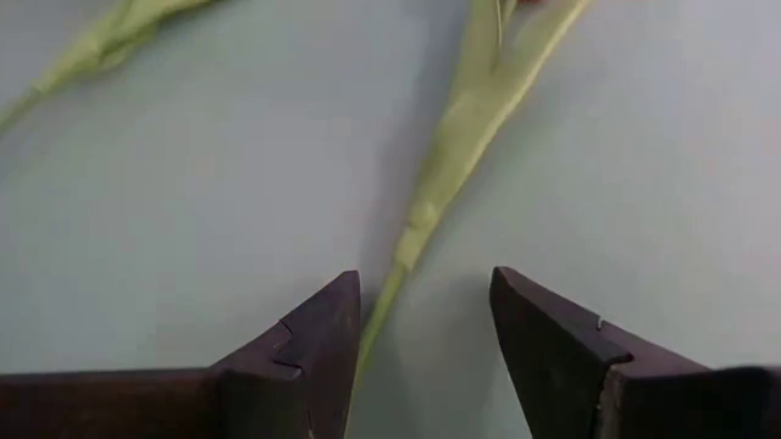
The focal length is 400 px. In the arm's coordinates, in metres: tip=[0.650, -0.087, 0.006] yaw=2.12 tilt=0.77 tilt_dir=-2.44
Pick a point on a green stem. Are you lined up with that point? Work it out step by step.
Green stem: at (415, 232)
Spot straight below the gripper: (436, 287)
Offset right in the picture ≈ -0.005 m
Offset up in the picture ≈ 0.013 m
Picture right, in the arm's axes = (cos(yaw), sin(yaw)) = (cos(2.12), sin(2.12)) = (-0.522, 0.853)
Picture up, in the arm's axes = (-sin(yaw), cos(yaw)) = (-0.853, -0.522)
Move = offset right · picture right + offset up · picture up = -0.005 · (-0.522, 0.853) + 0.013 · (-0.853, -0.522) = (-0.008, -0.011) m
New position = tip + move = (0.650, -0.087) + (-0.008, -0.011) = (0.642, -0.098) m
Distance to move = √((-0.008)² + (-0.011)²) = 0.014 m
Lined up (within 0.02 m)? 0.014 < 0.02, so yes
